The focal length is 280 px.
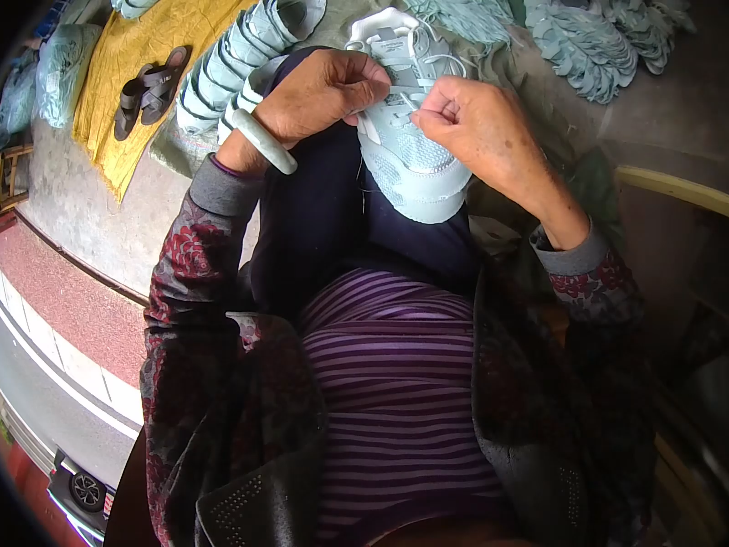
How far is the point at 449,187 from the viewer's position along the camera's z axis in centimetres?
26.2

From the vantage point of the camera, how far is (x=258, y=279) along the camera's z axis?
33.9 centimetres

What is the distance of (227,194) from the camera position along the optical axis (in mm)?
194

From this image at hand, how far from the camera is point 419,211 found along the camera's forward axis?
0.990 ft

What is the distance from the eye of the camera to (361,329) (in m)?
0.26

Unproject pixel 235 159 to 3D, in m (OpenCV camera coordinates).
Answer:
(-0.097, -0.084, 0.180)

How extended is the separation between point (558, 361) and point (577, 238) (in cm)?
11.8

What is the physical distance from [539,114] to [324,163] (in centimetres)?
76.9

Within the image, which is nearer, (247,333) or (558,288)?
(558,288)

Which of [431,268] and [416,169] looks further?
[431,268]

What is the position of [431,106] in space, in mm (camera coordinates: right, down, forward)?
(55, -146, 207)

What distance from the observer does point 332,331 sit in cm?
26.2

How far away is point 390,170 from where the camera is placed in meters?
0.28

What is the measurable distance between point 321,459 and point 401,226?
0.26 meters

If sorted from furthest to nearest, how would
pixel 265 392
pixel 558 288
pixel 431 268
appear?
pixel 431 268
pixel 558 288
pixel 265 392

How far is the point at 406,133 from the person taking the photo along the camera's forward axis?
0.24 metres

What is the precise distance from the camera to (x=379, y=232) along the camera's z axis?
1.154 ft

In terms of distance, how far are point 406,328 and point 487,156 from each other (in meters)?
0.16

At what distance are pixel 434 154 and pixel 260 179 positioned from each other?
0.16 meters

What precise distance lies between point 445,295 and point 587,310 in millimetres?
167

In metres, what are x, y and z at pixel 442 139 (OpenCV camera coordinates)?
(0.061, -0.108, 0.201)

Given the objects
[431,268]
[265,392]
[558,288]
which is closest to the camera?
[265,392]
